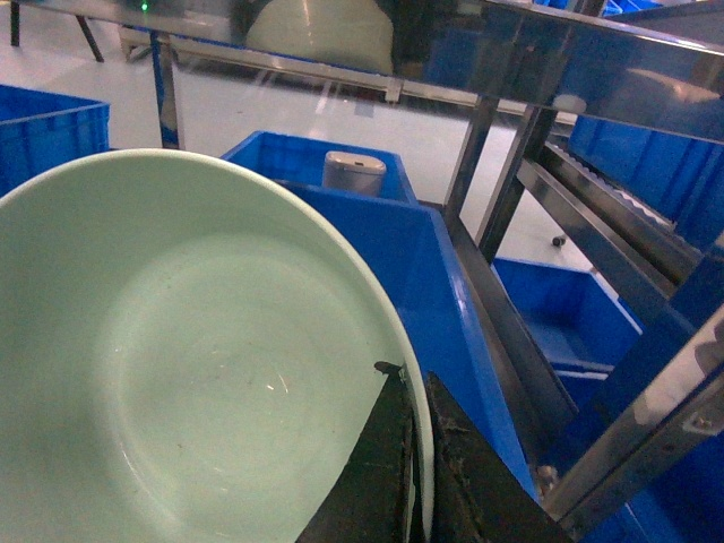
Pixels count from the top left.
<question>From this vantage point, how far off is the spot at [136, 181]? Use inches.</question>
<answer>Its depth is about 3.6 inches.</answer>
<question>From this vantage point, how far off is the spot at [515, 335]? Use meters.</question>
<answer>The spot at [515, 335] sits about 0.685 meters away.</answer>
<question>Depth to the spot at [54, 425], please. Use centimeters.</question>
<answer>It's roughly 12.5 centimeters from the lens.</answer>
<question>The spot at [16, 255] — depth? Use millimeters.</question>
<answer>Approximately 100 millimeters.</answer>
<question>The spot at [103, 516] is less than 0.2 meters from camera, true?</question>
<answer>yes</answer>
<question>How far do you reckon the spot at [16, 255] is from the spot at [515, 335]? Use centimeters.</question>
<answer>It comes to 66.2 centimeters.</answer>
